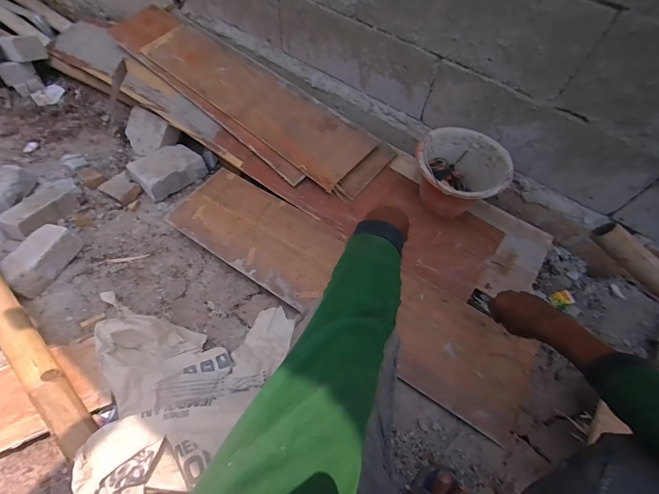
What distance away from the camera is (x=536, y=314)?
0.524 m

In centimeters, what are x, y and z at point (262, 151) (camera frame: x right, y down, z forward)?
(-21.8, -31.0, 103.7)

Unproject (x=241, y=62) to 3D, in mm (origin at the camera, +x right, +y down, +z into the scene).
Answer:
(-339, -713, 1231)

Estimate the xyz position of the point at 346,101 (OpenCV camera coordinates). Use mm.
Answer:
(59, -517, 1134)

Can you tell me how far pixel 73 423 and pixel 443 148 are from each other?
42.69 inches

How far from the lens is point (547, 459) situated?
62.3 centimetres

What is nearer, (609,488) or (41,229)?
(609,488)

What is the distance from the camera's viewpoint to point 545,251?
35.98 inches

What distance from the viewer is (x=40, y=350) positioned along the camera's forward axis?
69.3 centimetres

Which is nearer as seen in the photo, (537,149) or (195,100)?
(537,149)

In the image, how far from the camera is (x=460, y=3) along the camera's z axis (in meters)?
0.764

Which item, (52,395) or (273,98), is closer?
(52,395)

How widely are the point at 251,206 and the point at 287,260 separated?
0.739 ft

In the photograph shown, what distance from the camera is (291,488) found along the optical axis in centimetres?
16.2

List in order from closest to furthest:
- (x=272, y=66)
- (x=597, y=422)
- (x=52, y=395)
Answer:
(x=597, y=422) < (x=52, y=395) < (x=272, y=66)

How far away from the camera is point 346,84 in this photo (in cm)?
109.8

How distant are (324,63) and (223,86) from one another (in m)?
0.377

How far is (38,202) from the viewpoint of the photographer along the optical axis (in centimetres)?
103.0

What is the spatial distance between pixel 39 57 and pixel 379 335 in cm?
210.1

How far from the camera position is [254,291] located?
0.883m

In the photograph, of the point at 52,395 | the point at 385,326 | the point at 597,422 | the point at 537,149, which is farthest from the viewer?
the point at 537,149

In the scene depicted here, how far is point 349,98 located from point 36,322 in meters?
1.125

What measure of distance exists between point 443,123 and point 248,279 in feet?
2.559
